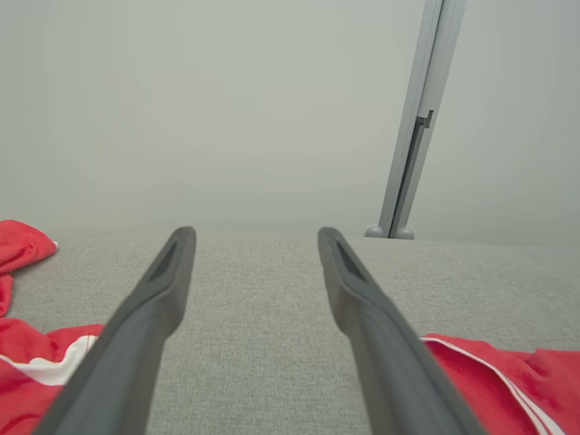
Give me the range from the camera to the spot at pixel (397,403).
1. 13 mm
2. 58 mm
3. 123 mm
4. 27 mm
2.
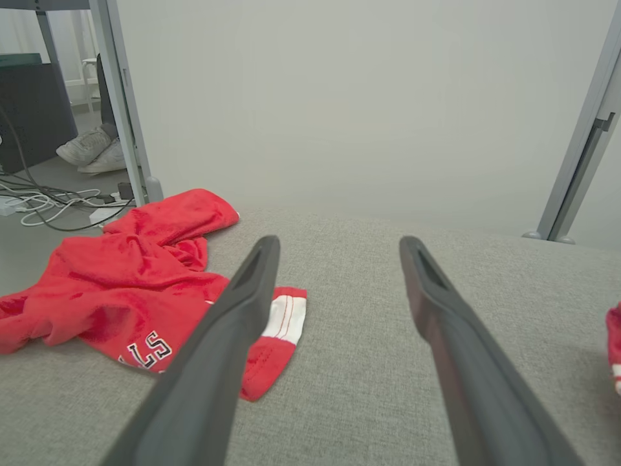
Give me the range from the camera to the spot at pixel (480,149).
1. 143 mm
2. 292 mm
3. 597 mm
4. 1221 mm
3.
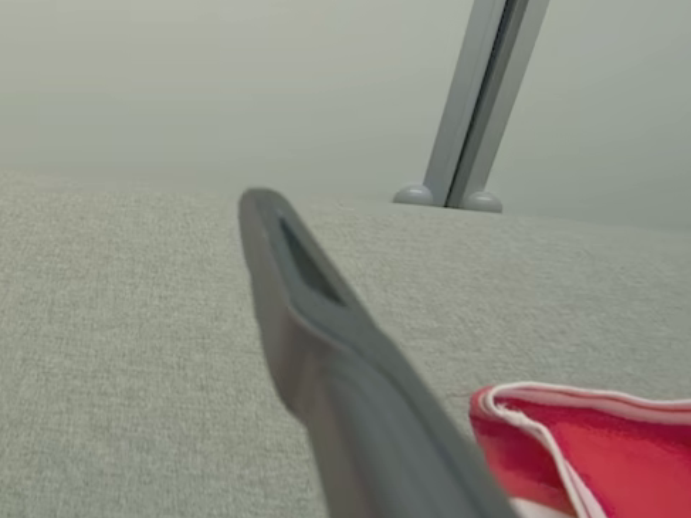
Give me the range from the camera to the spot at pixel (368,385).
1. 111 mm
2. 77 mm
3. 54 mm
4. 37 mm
2.
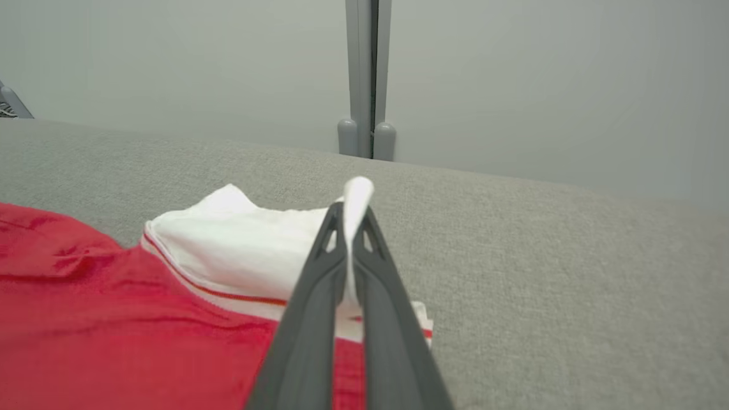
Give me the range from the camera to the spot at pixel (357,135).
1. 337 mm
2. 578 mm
2.
